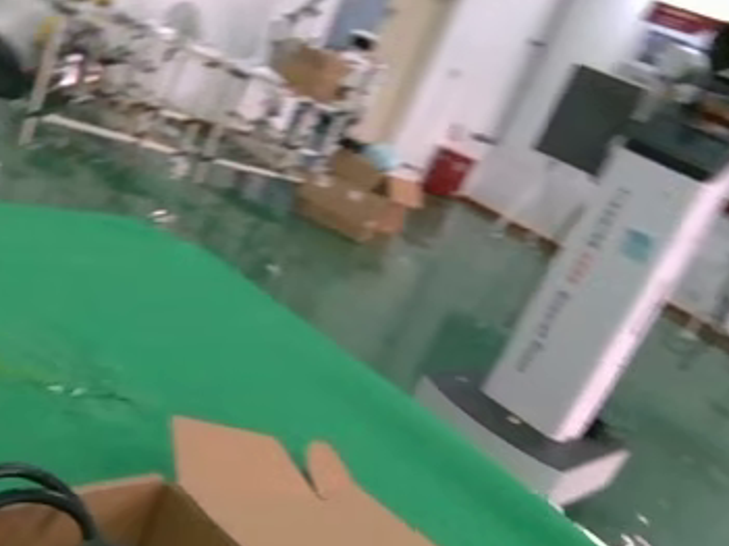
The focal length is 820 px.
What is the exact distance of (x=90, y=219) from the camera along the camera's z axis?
36.20 inches

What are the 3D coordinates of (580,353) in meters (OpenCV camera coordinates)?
(0.627, 0.240, 2.438)

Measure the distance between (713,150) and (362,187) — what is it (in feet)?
11.529

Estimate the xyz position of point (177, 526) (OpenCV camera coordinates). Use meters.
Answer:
(-0.096, 0.131, 0.406)

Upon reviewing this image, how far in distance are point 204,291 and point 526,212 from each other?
6.521 m

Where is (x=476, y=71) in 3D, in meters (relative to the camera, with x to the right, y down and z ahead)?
(0.939, -1.709, 7.207)

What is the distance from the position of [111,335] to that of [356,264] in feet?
13.429

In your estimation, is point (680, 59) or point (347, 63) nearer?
point (680, 59)

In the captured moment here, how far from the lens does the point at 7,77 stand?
2.083 m

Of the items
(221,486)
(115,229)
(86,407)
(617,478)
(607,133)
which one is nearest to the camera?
(221,486)

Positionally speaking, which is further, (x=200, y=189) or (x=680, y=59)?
(x=200, y=189)

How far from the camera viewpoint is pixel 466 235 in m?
6.770

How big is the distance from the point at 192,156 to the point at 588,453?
11.729ft

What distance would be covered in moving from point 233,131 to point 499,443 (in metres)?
4.098

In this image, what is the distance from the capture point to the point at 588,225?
2429mm

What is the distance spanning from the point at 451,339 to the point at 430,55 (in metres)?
3.439

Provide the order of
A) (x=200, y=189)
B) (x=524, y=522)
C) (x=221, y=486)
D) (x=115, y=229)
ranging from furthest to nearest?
(x=200, y=189) → (x=115, y=229) → (x=524, y=522) → (x=221, y=486)

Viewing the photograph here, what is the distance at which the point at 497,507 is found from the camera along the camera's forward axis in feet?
2.246

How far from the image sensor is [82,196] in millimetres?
3894

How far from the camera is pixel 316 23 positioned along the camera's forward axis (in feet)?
19.855

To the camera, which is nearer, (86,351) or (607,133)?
(86,351)

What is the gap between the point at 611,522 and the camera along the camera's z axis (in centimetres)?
283.0

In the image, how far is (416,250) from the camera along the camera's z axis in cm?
572.4
